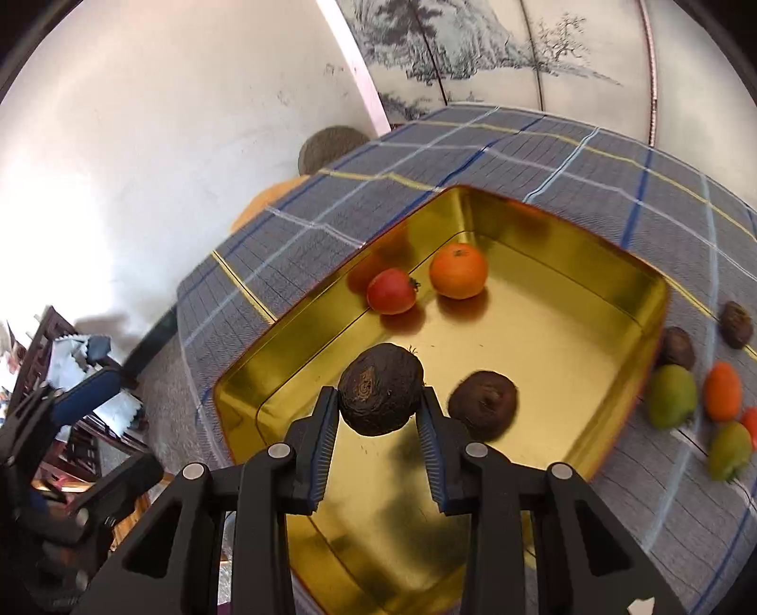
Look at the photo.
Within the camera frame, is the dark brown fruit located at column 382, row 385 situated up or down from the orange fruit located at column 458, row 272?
down

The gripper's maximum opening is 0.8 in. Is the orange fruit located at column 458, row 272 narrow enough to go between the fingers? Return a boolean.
False

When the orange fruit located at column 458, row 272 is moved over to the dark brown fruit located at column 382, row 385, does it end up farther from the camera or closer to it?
closer

